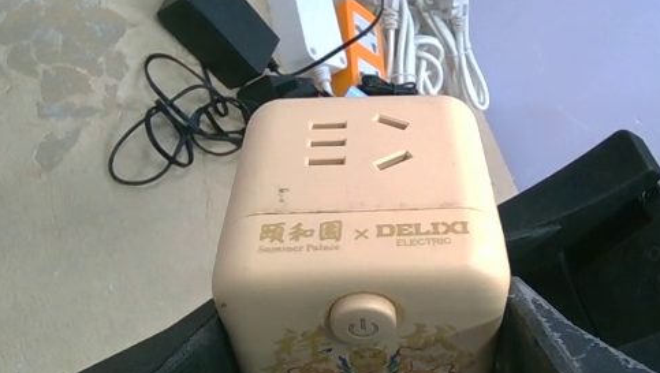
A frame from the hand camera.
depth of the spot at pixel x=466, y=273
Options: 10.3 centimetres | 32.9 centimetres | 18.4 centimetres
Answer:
10.3 centimetres
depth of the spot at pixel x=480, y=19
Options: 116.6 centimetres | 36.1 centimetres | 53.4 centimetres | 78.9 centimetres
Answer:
78.9 centimetres
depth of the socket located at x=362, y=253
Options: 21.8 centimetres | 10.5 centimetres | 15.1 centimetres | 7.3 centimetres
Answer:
10.5 centimetres
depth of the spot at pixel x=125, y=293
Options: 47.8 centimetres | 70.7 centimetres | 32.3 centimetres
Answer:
32.3 centimetres
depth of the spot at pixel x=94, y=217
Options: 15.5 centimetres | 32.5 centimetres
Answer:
32.5 centimetres
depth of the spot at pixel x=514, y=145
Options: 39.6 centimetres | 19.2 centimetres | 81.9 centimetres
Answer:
81.9 centimetres
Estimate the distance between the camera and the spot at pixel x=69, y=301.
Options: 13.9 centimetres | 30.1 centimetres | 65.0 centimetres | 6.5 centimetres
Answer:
30.1 centimetres
